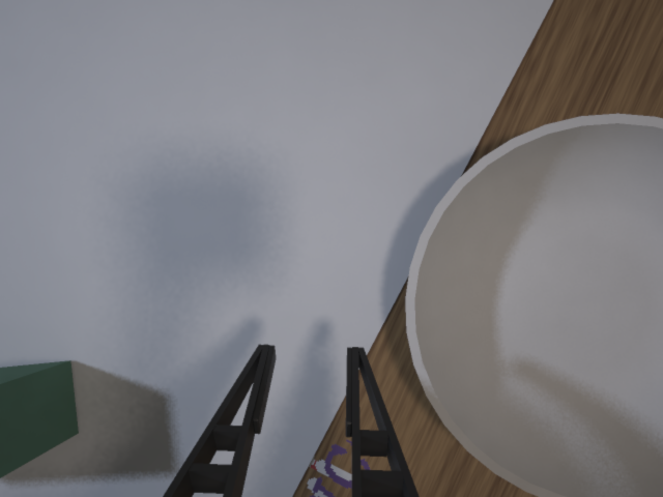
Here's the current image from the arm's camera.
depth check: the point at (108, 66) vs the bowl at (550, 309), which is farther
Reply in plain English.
When the point at (108, 66) and the bowl at (550, 309) are compared by camera distance, the farther is the point at (108, 66).
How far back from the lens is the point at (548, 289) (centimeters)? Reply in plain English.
The camera sees the point at (548, 289) at a depth of 15.7 cm.
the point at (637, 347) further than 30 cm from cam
Nope.
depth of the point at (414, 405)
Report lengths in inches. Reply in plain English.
The camera is separated from the point at (414, 405) by 6.6 in.
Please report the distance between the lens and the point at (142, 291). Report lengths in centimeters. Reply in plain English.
The camera is separated from the point at (142, 291) by 18.4 cm.
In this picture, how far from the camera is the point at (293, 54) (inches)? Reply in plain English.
Measured from the camera, the point at (293, 54) is 6.9 in away.
